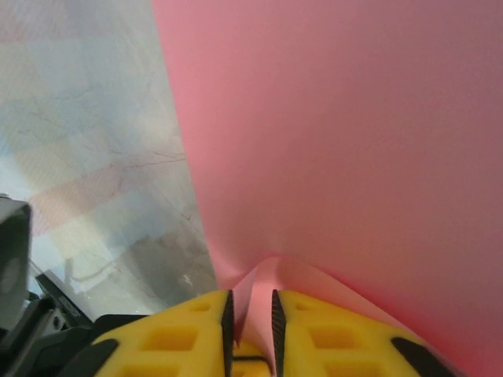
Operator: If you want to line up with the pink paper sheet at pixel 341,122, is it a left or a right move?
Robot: right
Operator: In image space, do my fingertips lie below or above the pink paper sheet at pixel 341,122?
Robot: below
